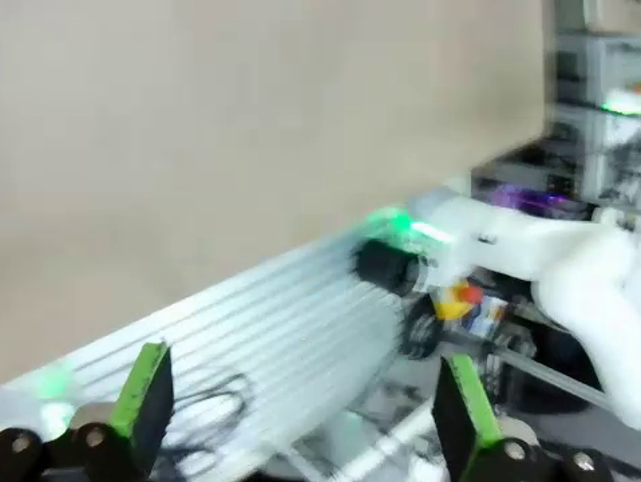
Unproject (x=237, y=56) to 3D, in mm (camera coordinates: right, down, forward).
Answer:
(-85, -196, 485)

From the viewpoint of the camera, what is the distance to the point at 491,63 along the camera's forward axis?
72.8 cm

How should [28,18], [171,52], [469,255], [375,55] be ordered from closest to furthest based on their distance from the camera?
[28,18], [171,52], [375,55], [469,255]

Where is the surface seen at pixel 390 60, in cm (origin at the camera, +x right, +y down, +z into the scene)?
(9.9, -24.6, 63.4)

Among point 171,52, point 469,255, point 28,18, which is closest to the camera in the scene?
point 28,18

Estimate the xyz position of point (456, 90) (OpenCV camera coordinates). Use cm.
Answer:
(21.7, -23.4, 71.8)

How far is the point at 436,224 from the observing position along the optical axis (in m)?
0.844

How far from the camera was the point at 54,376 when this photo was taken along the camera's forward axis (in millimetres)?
537

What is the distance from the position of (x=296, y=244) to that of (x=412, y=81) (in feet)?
0.959

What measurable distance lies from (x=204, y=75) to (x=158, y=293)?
0.760 ft

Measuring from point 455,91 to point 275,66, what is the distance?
32.7 cm

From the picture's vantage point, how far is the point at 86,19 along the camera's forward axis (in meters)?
0.361

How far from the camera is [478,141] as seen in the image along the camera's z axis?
2.577ft

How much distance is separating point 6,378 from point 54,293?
0.324 ft

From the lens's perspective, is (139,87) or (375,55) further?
(375,55)

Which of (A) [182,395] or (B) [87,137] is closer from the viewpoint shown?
(B) [87,137]

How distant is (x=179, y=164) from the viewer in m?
0.469

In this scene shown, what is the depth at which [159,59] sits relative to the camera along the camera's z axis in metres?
0.423

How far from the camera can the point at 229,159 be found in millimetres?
513

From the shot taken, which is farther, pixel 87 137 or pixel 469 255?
pixel 469 255

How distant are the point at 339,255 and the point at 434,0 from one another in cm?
44.3

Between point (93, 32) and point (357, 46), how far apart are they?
13.62 inches

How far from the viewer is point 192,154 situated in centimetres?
47.6
